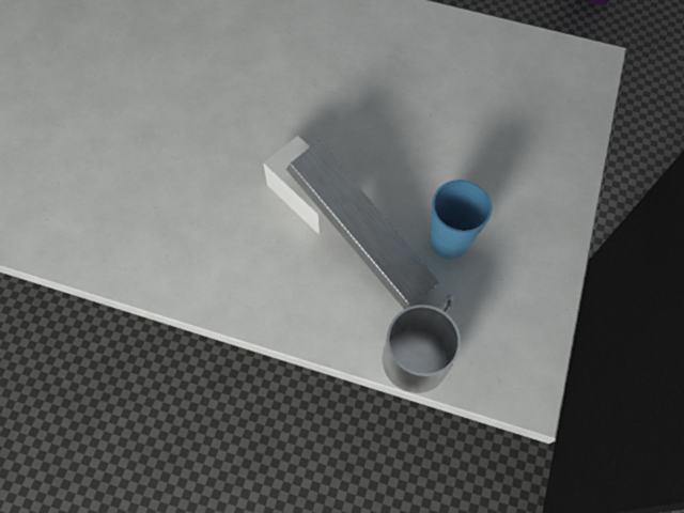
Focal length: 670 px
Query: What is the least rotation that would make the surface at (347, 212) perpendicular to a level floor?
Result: Around 69°
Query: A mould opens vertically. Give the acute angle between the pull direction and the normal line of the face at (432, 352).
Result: Around 0°
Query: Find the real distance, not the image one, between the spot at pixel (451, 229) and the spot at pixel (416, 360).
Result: Around 17.4 cm
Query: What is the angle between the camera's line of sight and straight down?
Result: Around 24°
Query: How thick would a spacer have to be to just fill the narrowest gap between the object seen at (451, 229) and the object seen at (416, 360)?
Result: Around 6.8 cm
